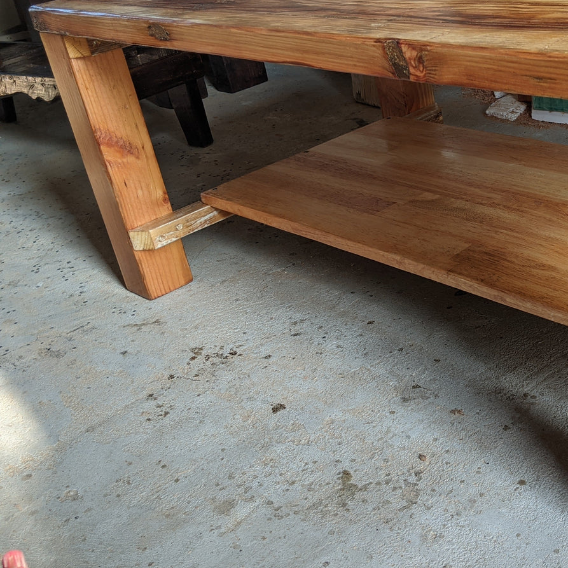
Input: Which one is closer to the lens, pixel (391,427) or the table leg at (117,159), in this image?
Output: pixel (391,427)
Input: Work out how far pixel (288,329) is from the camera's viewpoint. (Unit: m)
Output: 1.687m
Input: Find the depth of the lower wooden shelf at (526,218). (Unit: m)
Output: 1.539m
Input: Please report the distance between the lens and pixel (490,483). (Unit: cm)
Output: 138.3cm
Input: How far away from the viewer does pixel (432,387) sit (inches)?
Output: 60.4in
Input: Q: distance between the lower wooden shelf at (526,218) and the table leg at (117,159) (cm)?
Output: 61.6cm
